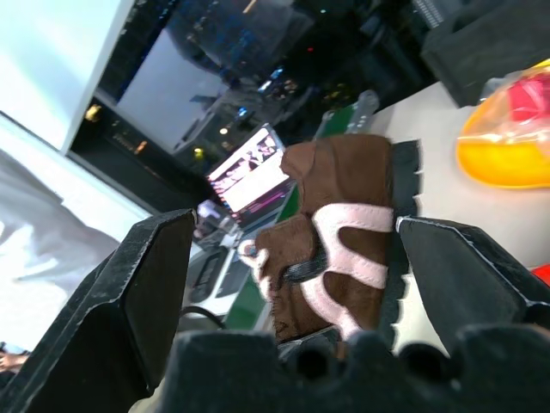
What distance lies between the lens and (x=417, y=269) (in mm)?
97

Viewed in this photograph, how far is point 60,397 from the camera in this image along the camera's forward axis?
0.168 ft

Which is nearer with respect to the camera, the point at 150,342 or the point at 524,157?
the point at 150,342

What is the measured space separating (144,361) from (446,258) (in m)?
0.070

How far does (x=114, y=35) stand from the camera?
33.50 inches

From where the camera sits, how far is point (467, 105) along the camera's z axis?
51.0 centimetres

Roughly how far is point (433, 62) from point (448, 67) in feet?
0.076

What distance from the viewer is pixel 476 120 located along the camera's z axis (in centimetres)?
42.5

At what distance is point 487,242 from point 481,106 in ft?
1.459

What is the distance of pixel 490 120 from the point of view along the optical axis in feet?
1.324

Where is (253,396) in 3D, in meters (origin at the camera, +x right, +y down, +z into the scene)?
(-0.002, 0.024, 0.042)

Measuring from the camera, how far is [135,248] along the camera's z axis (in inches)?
2.74

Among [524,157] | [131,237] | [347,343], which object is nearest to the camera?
[347,343]

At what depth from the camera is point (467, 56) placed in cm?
45.5

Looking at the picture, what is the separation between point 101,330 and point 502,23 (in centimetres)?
51.4

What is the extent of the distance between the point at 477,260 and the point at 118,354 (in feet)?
0.238

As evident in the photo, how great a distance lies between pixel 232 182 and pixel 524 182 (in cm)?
69.4

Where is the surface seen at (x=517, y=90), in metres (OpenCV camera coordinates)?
(0.267, -0.124, 0.363)

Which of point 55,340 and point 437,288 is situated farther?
point 437,288

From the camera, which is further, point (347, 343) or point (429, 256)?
point (429, 256)

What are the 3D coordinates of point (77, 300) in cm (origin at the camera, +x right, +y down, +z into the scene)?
(-3.5, 1.7, 6.0)

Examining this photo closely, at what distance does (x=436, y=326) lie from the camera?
86 millimetres

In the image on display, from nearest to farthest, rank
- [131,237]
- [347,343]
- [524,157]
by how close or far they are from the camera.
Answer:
[347,343] < [131,237] < [524,157]
